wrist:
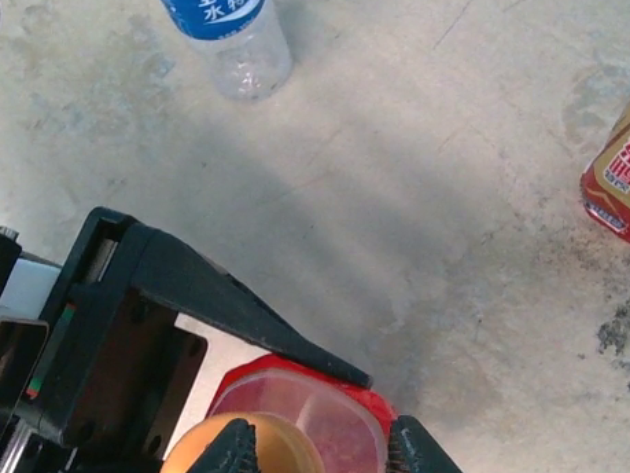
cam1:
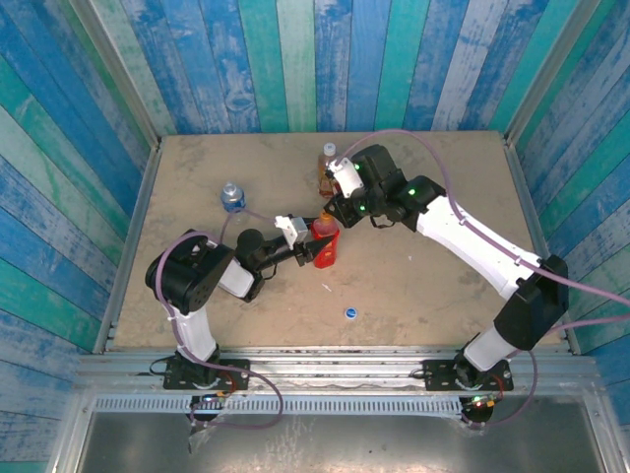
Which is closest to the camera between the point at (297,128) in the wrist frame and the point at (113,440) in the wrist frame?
The point at (113,440) in the wrist frame.
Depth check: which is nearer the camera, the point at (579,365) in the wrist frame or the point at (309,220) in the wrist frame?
The point at (579,365) in the wrist frame.
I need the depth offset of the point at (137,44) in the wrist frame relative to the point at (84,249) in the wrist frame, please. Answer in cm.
~27.7 centimeters.
